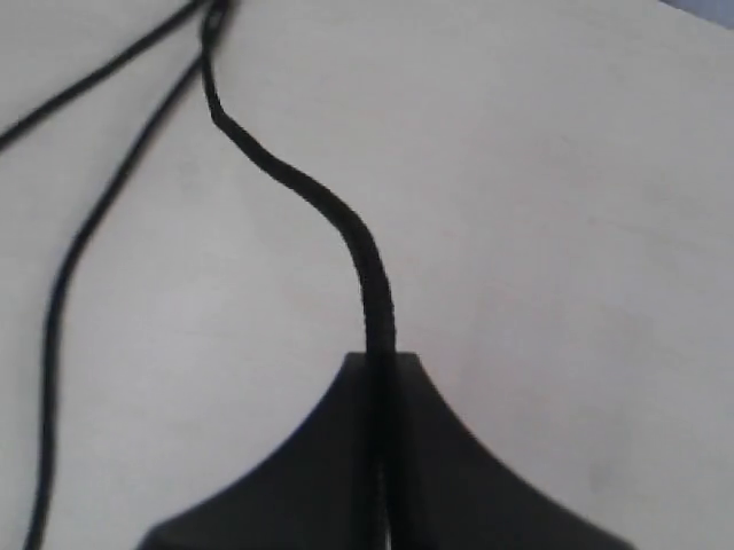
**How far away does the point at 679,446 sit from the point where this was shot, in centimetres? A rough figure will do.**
The camera is 36 centimetres from the point at 679,446.

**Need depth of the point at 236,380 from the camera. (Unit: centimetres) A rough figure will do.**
It's about 34 centimetres away.

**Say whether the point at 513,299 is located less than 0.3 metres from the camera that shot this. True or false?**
false

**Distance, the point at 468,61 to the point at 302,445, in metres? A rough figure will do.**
Roughly 0.38 metres.

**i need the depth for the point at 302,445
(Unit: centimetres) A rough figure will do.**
Roughly 8 centimetres from the viewpoint.

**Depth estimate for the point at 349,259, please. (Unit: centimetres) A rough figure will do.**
Close to 36 centimetres.

